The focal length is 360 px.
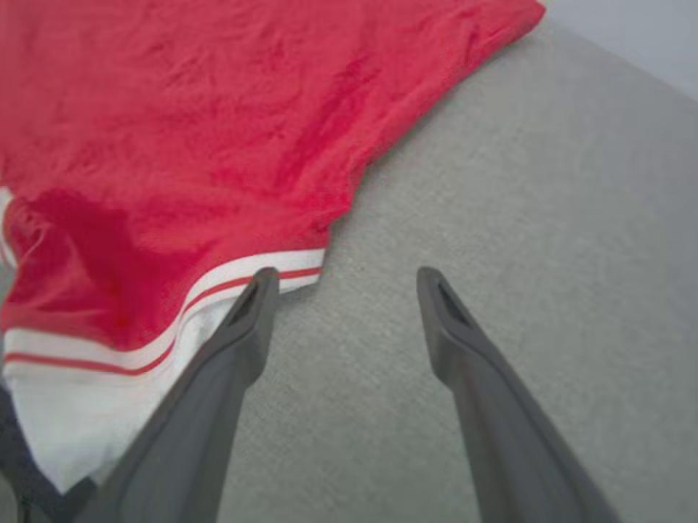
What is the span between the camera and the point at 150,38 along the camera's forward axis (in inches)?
9.20

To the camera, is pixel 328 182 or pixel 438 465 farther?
pixel 328 182

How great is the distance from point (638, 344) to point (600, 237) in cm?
6.6

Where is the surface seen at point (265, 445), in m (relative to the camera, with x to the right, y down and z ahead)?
(-0.039, 0.086, 0.166)

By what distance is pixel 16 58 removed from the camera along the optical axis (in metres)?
0.22

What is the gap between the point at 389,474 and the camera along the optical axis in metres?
0.17

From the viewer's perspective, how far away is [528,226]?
8.41 inches

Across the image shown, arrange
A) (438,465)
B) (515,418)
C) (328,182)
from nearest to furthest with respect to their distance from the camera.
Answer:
(515,418)
(438,465)
(328,182)

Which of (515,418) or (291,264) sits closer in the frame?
(515,418)

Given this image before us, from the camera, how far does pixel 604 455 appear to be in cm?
17.5

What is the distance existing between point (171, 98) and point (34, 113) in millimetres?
84

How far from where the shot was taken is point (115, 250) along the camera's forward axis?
0.17 metres

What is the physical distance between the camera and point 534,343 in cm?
18.9

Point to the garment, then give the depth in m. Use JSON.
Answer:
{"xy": [171, 109], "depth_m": 0.215}

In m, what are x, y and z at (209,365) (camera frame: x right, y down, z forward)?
(-0.029, 0.021, 0.073)

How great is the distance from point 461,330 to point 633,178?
0.796 ft

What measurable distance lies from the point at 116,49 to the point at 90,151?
83 mm

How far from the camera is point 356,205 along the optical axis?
20.5cm
